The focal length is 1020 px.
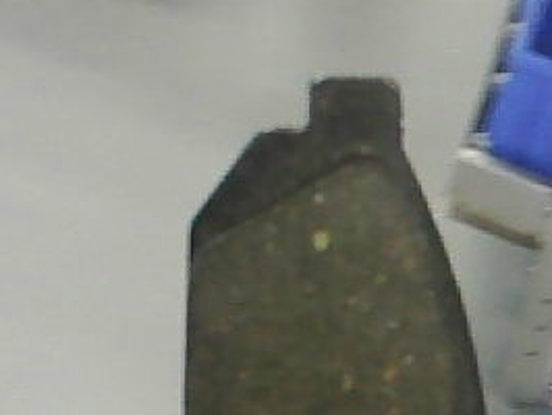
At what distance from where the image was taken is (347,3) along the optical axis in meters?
2.26

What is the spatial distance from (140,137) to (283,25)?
48.3 centimetres

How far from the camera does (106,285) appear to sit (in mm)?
1574

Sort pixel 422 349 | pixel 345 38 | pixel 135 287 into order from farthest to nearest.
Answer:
1. pixel 345 38
2. pixel 135 287
3. pixel 422 349

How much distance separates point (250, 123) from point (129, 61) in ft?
0.97

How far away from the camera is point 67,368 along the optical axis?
4.752 ft

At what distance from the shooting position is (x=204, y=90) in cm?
197.7

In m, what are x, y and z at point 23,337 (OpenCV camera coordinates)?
(-0.360, 0.187, 1.488)

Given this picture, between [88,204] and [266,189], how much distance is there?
161.0 cm

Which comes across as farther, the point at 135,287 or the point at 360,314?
the point at 135,287

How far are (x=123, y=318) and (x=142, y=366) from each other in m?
0.10

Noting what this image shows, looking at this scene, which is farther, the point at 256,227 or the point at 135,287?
the point at 135,287

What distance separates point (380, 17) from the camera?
87.75 inches

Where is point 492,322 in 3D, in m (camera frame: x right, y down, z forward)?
(0.320, 0.171, 1.493)

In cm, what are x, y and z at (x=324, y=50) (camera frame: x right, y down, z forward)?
(9.9, -32.0, 211.8)

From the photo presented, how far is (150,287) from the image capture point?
157.4 cm

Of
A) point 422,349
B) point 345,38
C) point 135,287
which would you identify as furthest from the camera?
point 345,38

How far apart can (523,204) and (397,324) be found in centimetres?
111.8

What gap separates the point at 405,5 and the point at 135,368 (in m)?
1.17

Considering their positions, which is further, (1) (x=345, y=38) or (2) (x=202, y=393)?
(1) (x=345, y=38)

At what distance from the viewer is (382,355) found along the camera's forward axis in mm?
115

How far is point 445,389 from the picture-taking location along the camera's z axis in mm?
113

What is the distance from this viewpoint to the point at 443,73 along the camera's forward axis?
2.08 meters
